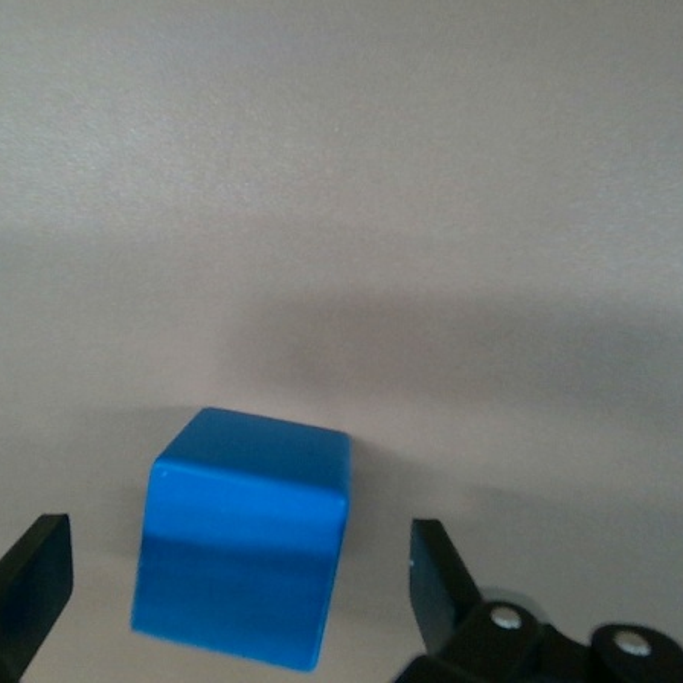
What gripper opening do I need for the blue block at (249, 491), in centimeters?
4.8 centimeters
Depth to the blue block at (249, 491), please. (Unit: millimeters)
142 millimeters
